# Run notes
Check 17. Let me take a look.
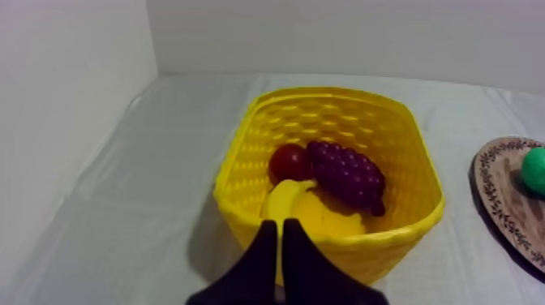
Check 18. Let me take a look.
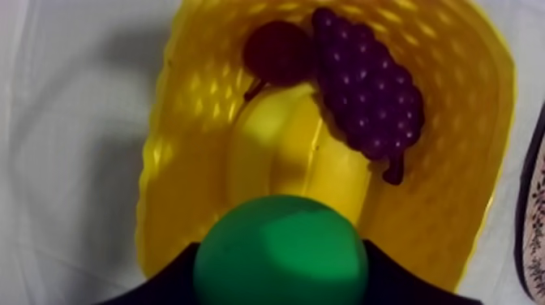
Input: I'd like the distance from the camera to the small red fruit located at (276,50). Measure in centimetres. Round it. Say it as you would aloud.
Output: twenty-one centimetres
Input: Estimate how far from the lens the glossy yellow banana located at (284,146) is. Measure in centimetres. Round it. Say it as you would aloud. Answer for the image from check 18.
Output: twenty-three centimetres
